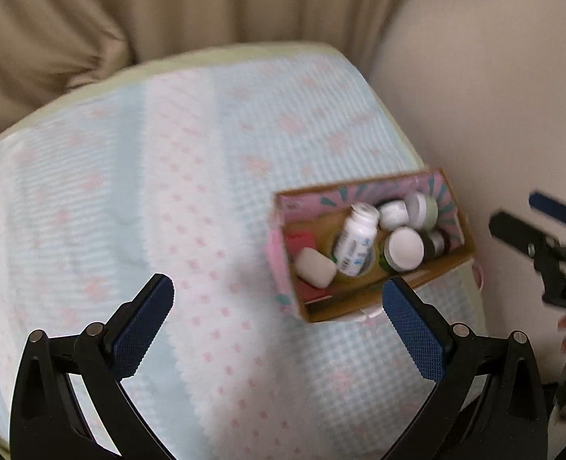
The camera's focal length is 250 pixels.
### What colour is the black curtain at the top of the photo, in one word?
Beige

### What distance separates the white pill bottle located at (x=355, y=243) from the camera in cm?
About 32.9 cm.

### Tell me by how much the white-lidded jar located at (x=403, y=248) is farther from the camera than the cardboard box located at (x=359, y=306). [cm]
About 7.2 cm.

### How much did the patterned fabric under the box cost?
Can't tell from the photo

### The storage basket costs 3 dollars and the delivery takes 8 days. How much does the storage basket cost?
3 dollars

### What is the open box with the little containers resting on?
A patterned bed cover

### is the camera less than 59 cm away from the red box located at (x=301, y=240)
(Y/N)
Y.

